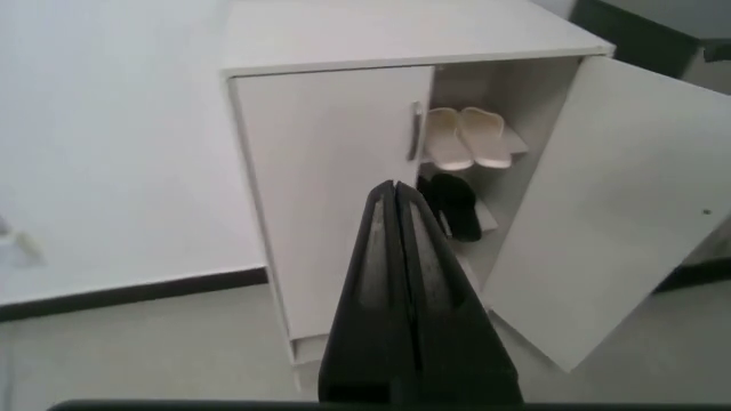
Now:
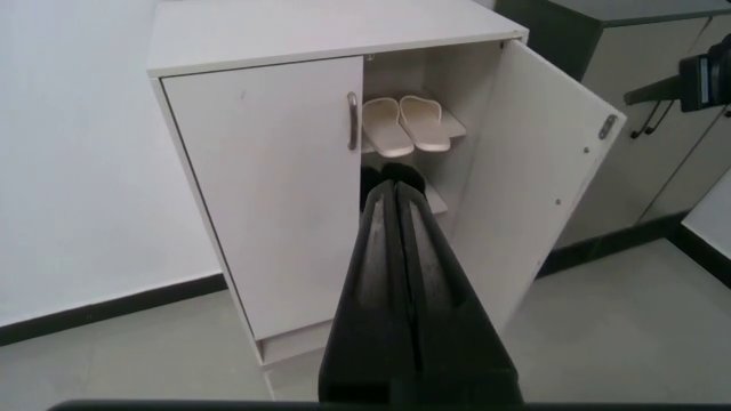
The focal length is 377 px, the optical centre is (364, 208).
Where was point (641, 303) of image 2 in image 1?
[706, 348]
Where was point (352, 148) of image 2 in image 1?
[410, 159]
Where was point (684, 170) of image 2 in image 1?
out of view
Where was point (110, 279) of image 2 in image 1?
[160, 262]
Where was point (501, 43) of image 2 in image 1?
[580, 59]
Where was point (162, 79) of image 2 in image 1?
[234, 78]
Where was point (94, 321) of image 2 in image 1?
[142, 300]
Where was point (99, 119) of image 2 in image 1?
[167, 110]
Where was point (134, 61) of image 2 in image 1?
[204, 57]
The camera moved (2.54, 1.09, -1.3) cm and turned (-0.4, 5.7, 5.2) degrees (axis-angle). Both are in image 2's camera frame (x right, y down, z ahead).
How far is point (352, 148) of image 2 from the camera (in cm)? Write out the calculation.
In image 1: (410, 159)
Lens distortion: small
Without the rotation = (410, 159) rotated by (0.4, -5.7, -5.2) degrees = (368, 154)
Shift in x = 368 − 352 = 16 px
Pixels from centre = 368 − 364 = 4 px
Depth = (focal length × move right − pixels from centre × move ahead) / shift = (377 × 2.54 − 4 × (-1.3)) / 16 = (957.58 − (-5.2)) / 16 = 962.78 / 16 = 60.2 cm
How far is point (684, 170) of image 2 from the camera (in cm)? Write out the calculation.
In image 1: out of view, so can't triangulate
Depth by eye ≈ 112.0 cm
